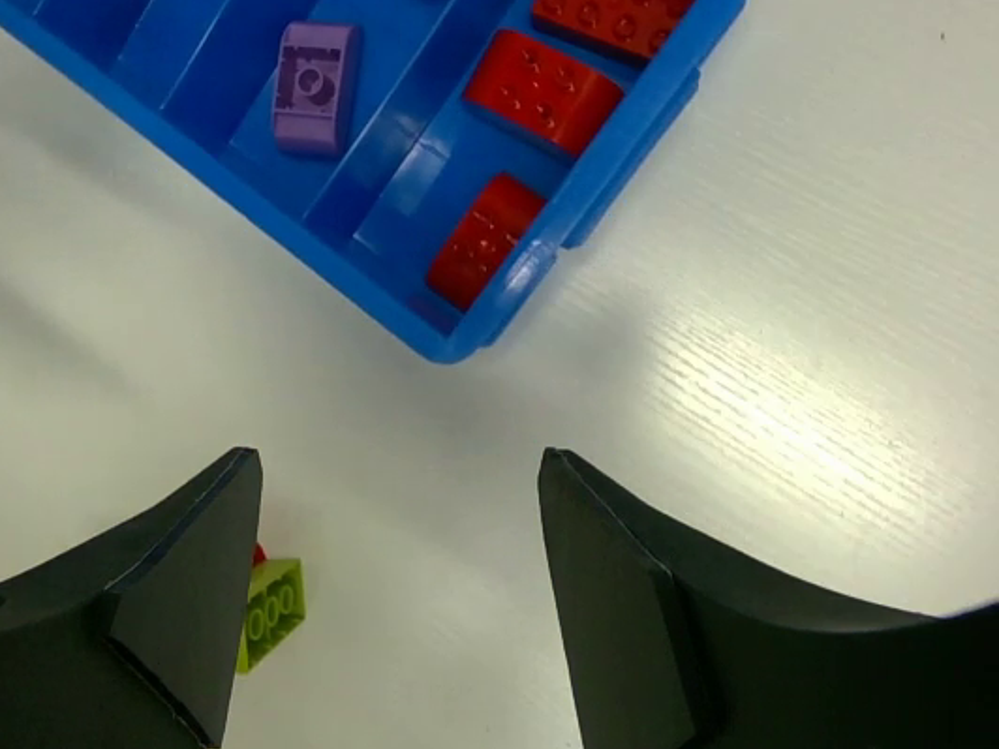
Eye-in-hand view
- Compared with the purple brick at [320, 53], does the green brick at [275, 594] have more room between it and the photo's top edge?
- yes
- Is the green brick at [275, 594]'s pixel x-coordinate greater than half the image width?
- no
